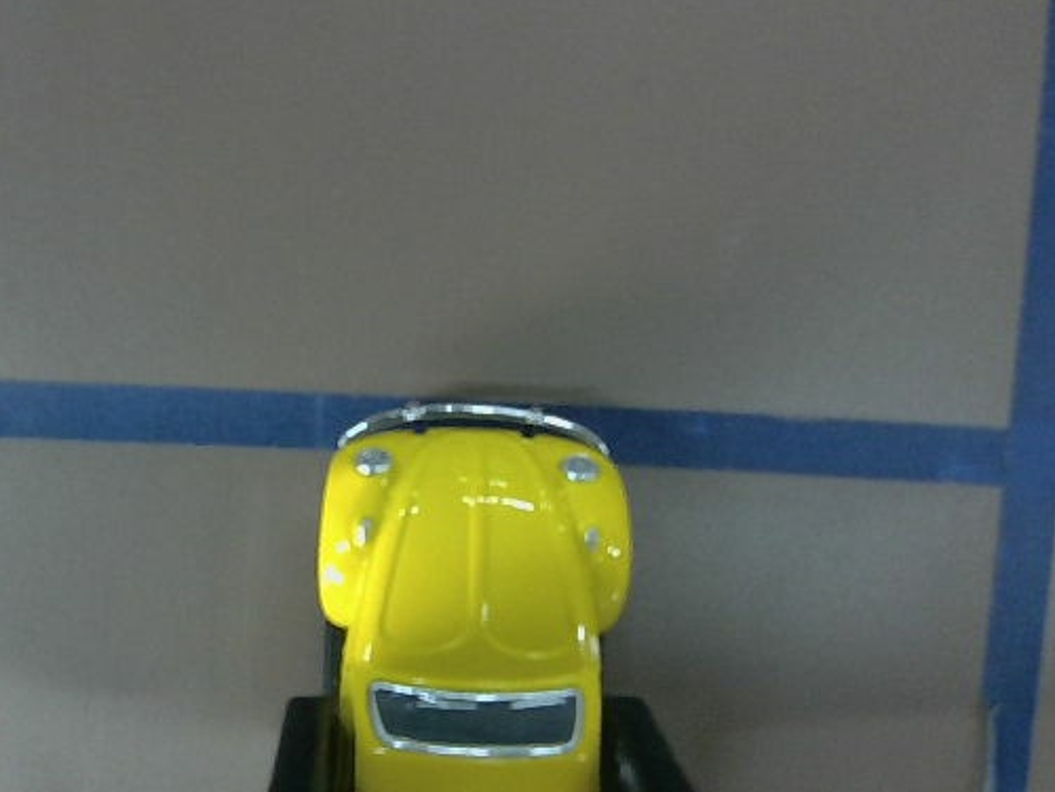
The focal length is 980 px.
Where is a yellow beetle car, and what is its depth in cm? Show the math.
Pixel: (473, 571)
Endpoints: (342, 655), (598, 655)
Apparent size = 598 - 342 = 256 px
True size ≈ 3.6 cm
Depth = focal length × true size / apparent size = 980 × 3.6 / 256 = 13.8 cm
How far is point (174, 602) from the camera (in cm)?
17.5
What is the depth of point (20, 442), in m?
0.172
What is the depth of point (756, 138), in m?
0.166
